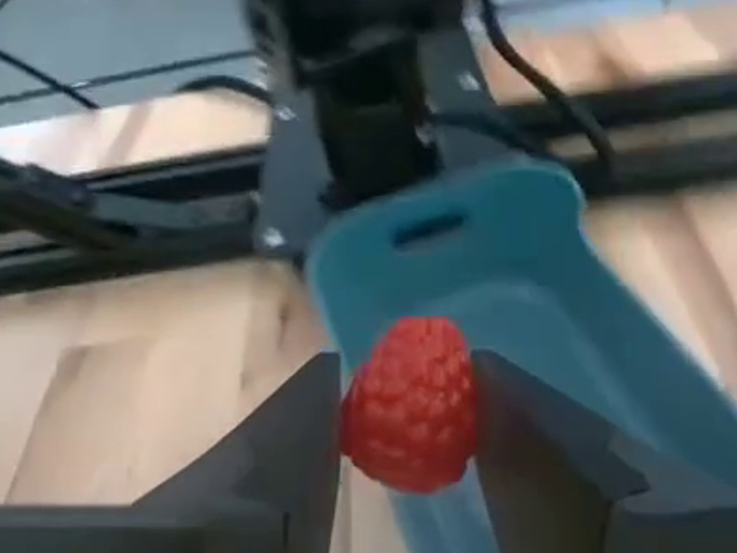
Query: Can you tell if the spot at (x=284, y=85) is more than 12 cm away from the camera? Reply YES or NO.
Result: YES
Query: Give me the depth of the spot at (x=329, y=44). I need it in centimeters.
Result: roughly 23.7 cm
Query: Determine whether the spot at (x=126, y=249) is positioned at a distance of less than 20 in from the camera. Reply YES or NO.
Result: YES
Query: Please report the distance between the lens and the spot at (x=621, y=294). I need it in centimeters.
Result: roughly 21.6 cm
